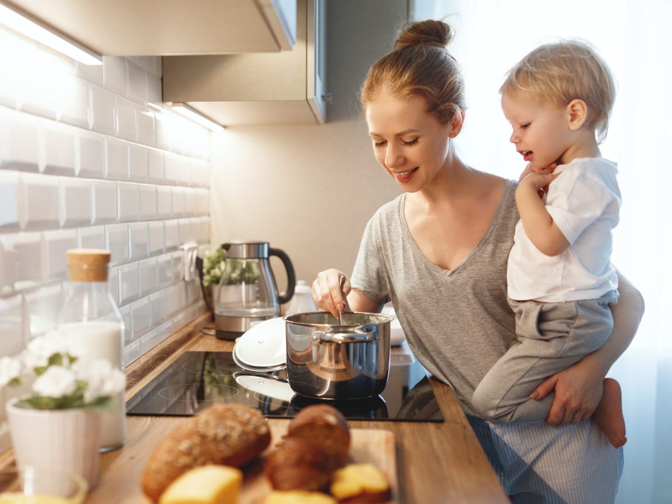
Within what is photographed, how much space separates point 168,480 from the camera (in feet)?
2.19

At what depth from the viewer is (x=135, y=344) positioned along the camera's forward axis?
1.44 meters

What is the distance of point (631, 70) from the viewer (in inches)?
81.1

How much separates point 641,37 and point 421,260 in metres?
1.28

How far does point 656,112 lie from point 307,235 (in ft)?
4.15

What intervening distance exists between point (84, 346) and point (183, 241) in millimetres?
1111

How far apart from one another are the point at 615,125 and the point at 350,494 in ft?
6.06

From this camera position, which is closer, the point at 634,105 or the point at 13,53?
the point at 13,53

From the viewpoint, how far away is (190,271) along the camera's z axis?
74.9 inches

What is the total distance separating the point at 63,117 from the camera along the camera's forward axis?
3.51 feet

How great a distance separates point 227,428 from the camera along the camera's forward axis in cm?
75

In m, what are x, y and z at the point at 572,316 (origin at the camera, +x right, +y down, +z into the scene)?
(0.46, 0.12, 1.19)

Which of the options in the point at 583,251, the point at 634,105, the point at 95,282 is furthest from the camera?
the point at 634,105

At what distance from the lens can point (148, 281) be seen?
155cm

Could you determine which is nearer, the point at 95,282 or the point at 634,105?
the point at 95,282

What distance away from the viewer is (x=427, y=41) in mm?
1477

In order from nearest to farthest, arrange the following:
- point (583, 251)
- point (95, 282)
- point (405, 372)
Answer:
point (95, 282) < point (583, 251) < point (405, 372)

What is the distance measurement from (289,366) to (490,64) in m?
1.49

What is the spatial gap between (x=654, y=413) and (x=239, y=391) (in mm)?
1619

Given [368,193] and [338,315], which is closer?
[338,315]

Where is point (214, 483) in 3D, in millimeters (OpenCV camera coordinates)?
(-118, 226, 600)

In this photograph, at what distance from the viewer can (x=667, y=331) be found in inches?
82.9

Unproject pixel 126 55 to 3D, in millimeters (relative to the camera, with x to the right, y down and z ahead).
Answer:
(-413, -387, 1211)
